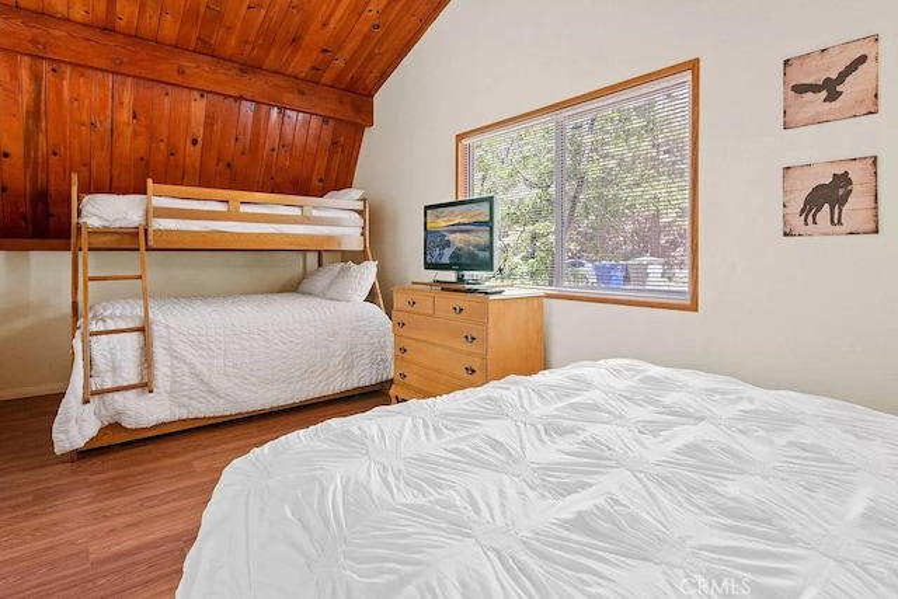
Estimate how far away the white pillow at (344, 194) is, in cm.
402.7
